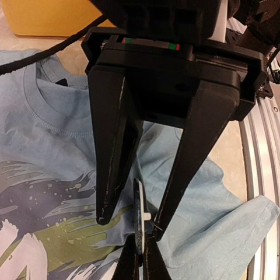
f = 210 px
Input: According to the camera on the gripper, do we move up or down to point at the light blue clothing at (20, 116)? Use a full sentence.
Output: To point right at the light blue clothing at (20, 116), the image-frame shift for the gripper is up.
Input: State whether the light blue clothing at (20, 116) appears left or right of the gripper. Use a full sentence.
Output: For alignment with the light blue clothing at (20, 116), the direction of travel is left.
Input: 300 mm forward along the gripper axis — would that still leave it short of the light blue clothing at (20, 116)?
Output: no
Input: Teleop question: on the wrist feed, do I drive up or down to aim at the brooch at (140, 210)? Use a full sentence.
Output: In the wrist camera image, pointing straight at the brooch at (140, 210) requires the gripper to move up.
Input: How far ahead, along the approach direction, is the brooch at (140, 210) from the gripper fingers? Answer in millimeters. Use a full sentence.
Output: The approach-axis offset between the TCP and the brooch at (140, 210) is 10 mm.
